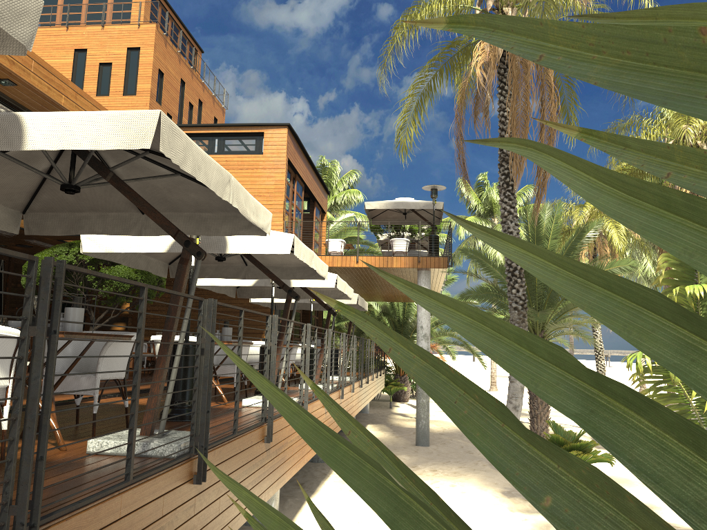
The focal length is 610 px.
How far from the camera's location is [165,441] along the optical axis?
3858mm

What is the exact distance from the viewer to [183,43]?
34.5 meters

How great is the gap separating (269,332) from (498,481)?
7978 mm

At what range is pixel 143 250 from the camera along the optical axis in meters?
6.60

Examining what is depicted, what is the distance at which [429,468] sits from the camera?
42.9 ft

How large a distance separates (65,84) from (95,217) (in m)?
1.49

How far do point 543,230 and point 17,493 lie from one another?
13443 mm

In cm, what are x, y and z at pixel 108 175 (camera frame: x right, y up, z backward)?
(-175, 56, -437)

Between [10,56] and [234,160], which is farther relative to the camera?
[234,160]

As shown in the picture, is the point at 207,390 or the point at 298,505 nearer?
the point at 207,390

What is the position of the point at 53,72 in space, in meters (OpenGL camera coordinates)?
(-2.88, 1.74, -5.88)

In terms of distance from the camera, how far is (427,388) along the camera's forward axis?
199 mm

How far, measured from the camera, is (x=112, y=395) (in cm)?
786

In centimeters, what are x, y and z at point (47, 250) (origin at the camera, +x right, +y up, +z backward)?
(-568, 5, -1138)

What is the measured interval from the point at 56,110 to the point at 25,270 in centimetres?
640

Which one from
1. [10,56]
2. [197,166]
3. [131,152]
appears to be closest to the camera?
[197,166]

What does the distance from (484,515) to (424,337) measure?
7787 millimetres

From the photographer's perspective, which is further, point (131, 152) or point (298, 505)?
point (298, 505)

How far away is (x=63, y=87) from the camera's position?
6044 mm

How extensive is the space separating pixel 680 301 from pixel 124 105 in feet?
84.7

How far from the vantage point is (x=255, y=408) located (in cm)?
701

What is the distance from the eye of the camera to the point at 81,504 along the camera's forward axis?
2.56m

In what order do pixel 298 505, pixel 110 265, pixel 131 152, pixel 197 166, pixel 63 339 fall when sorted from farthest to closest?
pixel 110 265 → pixel 298 505 → pixel 131 152 → pixel 197 166 → pixel 63 339
